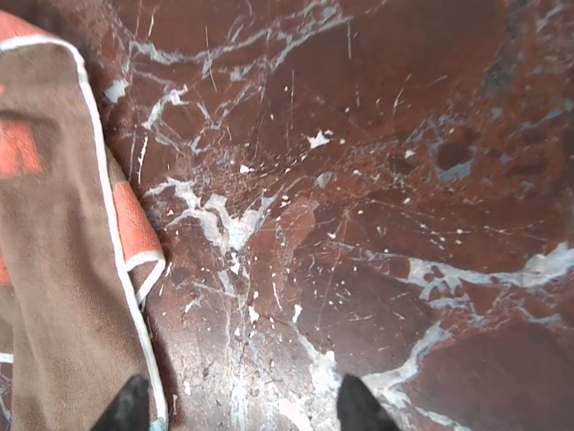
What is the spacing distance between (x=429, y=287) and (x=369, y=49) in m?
0.132

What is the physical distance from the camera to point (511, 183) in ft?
0.679

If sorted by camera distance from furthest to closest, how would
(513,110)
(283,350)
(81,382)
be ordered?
1. (81,382)
2. (283,350)
3. (513,110)

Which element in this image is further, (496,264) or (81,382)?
(81,382)

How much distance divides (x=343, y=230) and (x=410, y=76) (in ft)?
0.300

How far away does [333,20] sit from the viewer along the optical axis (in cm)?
22.2

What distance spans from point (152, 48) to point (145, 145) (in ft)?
0.221

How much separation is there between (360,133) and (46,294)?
244 millimetres

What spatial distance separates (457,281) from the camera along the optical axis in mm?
213

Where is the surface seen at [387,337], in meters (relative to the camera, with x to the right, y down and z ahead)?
(0.054, 0.063, 0.221)

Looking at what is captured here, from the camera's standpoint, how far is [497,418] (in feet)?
0.693

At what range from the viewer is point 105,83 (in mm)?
257

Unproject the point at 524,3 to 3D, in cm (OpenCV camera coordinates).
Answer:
(12.4, -10.6, 20.3)

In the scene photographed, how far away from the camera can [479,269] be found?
0.211 m

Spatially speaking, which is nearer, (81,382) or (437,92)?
(437,92)

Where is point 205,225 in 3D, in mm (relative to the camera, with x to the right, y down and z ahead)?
(-57, 6, 242)

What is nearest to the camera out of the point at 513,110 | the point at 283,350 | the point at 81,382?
the point at 513,110

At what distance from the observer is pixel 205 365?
0.244 meters

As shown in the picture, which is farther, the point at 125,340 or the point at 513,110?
the point at 125,340

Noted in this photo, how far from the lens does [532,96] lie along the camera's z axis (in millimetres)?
203

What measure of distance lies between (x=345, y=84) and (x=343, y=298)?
0.391 feet

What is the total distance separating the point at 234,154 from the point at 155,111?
0.069m

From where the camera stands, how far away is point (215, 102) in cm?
23.9
